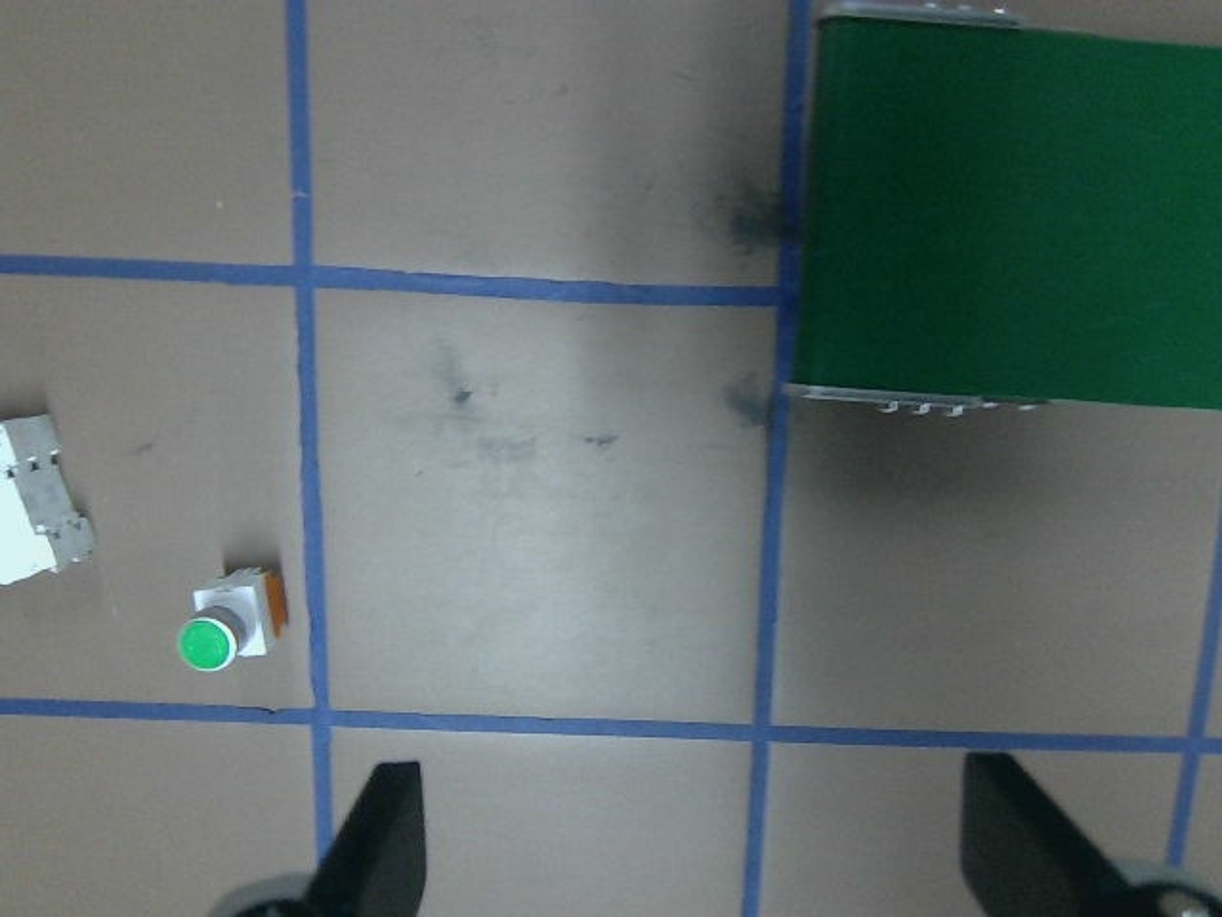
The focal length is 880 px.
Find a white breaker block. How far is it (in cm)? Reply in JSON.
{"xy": [37, 522], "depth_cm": 43.4}
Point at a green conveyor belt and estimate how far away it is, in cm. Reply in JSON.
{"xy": [1011, 211], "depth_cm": 37.2}
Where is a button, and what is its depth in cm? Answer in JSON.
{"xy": [230, 621], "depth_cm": 42.2}
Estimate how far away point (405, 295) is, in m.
0.446
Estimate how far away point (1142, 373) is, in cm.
38.0
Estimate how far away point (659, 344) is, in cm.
45.0
